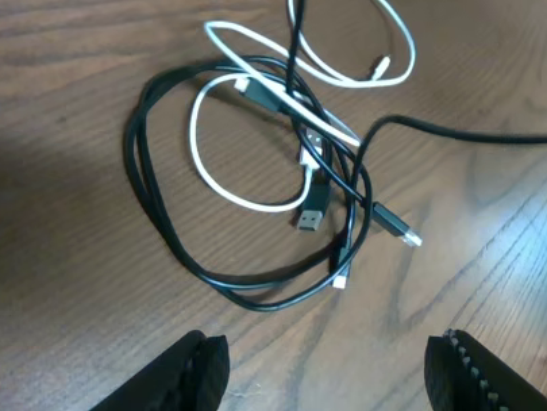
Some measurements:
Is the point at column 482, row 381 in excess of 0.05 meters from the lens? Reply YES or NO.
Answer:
YES
